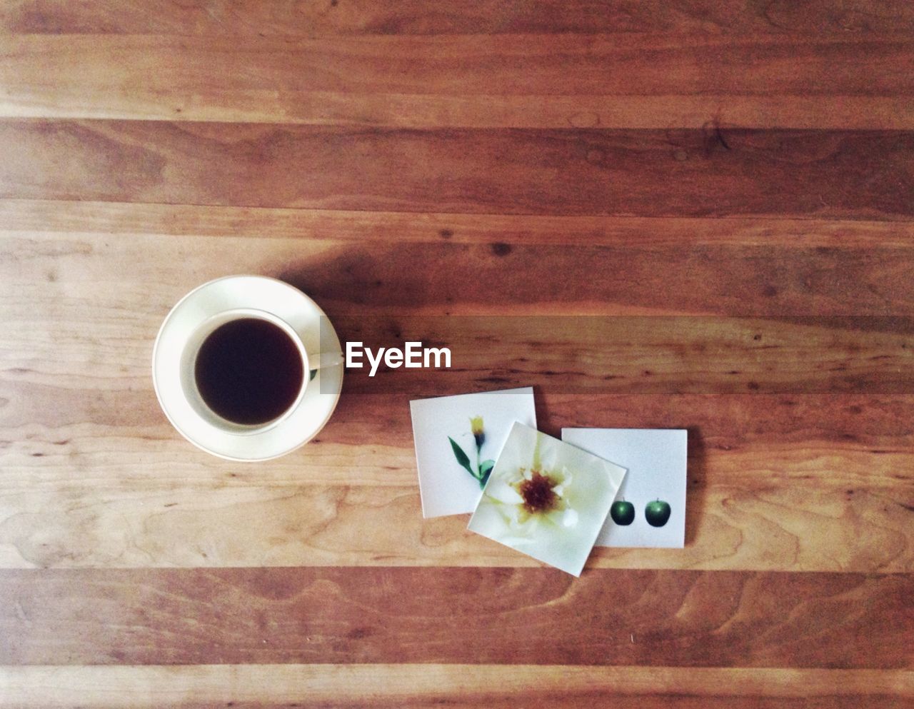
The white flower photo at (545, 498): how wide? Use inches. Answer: Roughly 3.9 in
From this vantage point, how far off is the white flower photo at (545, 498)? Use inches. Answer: Roughly 25.8 in
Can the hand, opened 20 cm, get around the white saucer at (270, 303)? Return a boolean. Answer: True
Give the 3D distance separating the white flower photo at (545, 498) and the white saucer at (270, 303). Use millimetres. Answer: Roughly 274 mm
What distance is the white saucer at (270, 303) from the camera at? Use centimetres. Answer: Roughly 61.8 cm
